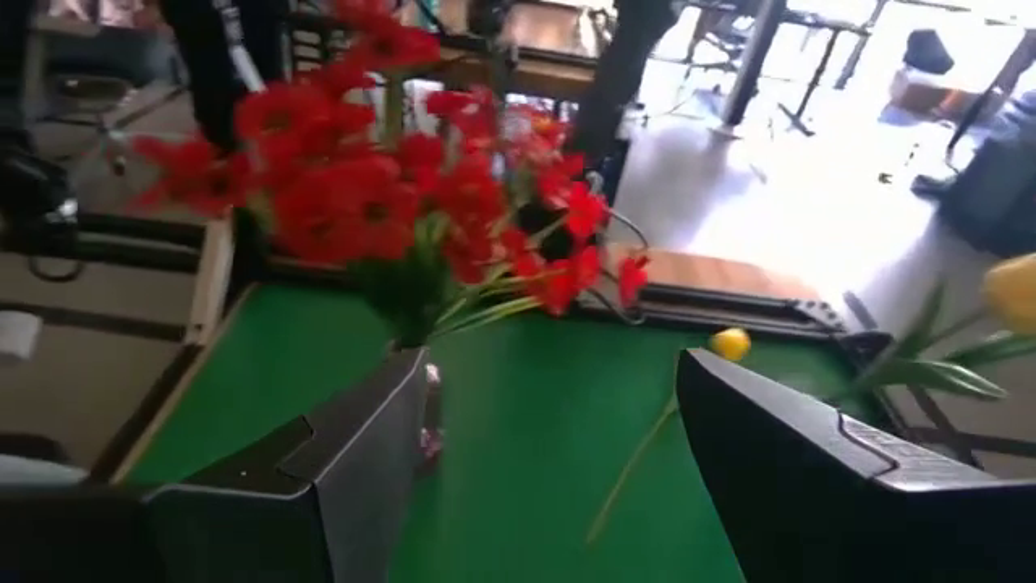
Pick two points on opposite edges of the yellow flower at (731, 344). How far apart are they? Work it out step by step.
Real size ≈ 4.5 cm
Edge pixels: (709, 344), (750, 344)
Size in pixels = 750 - 709 = 41 px
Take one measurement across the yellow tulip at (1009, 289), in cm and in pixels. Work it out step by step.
Real size ≈ 3.4 cm
Edge pixels: (1009, 259), (1009, 327)
Size in pixels = 327 - 259 = 68 px
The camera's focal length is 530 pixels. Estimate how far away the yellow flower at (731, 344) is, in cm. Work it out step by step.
Depth = focal length * real size / size in pixels = 530 * 4.5 / 41 = 58.2 cm
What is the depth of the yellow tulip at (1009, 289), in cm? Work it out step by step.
Depth = focal length * real size / size in pixels = 530 * 3.4 / 68 = 26.5 cm
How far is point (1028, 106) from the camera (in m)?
2.929
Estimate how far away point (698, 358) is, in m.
0.100
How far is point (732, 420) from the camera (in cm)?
8.6
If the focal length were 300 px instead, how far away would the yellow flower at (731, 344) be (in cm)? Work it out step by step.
Depth = focal length * real size / size in pixels = 300 * 4.5 / 41 = 32.9 cm
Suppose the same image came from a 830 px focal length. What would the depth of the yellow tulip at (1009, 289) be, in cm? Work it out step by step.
Depth = focal length * real size / size in pixels = 830 * 3.4 / 68 = 41.5 cm
